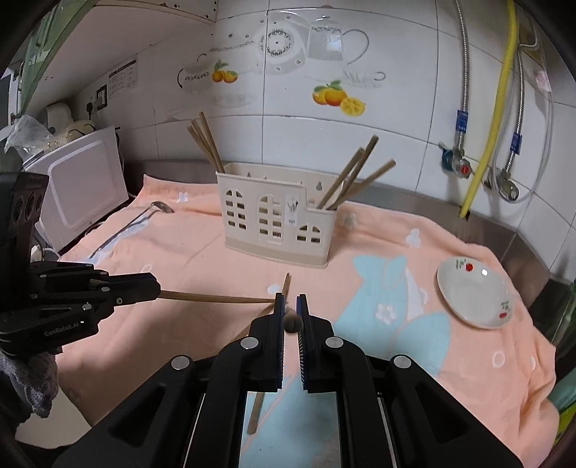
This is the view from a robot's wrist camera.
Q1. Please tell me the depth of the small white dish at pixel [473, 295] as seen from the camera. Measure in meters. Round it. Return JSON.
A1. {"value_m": 0.30}

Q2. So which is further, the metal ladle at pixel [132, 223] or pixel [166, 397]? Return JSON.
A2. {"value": "metal ladle at pixel [132, 223]"}

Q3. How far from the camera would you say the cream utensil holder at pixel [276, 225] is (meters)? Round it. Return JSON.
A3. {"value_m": 0.34}

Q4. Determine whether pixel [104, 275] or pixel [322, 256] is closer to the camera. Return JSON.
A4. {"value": "pixel [104, 275]"}

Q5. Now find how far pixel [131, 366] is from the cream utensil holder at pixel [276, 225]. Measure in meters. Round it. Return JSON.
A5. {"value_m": 0.29}

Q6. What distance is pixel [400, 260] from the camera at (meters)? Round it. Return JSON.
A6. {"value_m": 0.39}

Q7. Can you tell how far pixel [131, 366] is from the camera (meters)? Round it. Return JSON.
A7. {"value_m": 0.20}

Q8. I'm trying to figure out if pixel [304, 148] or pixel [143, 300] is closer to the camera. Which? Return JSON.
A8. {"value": "pixel [143, 300]"}

